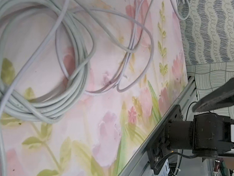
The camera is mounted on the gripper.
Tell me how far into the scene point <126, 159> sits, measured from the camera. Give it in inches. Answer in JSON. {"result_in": 14.4}
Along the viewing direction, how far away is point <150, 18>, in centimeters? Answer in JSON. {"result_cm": 46.3}
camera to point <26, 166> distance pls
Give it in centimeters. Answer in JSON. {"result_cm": 23.5}
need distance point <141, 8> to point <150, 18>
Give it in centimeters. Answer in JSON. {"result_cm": 4.3}
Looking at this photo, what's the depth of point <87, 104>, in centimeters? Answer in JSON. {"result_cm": 30.1}
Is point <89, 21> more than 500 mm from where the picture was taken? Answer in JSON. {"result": false}
